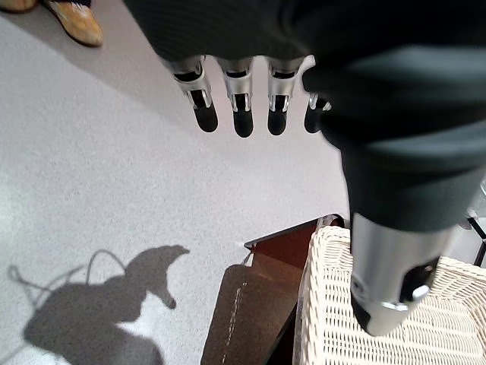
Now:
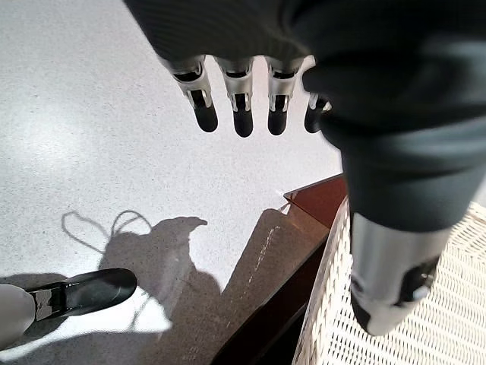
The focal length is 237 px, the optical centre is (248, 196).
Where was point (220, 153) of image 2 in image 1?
[165, 218]
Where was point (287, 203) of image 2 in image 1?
[249, 253]
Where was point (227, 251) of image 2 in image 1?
[191, 333]
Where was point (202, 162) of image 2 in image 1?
[144, 233]
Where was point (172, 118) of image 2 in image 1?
[101, 190]
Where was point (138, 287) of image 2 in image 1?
out of view
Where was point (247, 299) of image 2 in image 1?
out of view
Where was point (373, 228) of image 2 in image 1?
on the gripper
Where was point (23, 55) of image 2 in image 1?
out of view
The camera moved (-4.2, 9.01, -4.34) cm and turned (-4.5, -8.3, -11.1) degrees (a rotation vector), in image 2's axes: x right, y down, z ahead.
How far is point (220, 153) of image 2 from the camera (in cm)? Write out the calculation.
Match in image 1: (165, 218)
Lens distortion: small
Corrected for the turn = (165, 218) rotated by (4.5, 8.3, 11.1) degrees = (201, 186)
Disparity in y = 186 - 153 = 33 px
Pixels from centre = 186 - 196 = -10 px
Depth = (focal length * move down - pixels from centre * move ahead) / disparity = (237 * 9.01 - (-10) * (-4.34)) / 33 = (2135.37 - 43.4) / 33 = 2091.97 / 33 = 63.4 cm
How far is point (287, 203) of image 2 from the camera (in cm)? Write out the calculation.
Match in image 1: (249, 253)
Lens distortion: small
Corrected for the turn = (249, 253) rotated by (4.5, 8.3, 11.1) degrees = (274, 237)
Disparity in y = 237 - 203 = 34 px
Pixels from centre = 237 - 196 = 41 px
Depth = (focal length * move down - pixels from centre * move ahead) / disparity = (237 * 9.01 - 41 * (-4.34)) / 34 = (2135.37 - (-177.94)) / 34 = 2313.31 / 34 = 68.0 cm
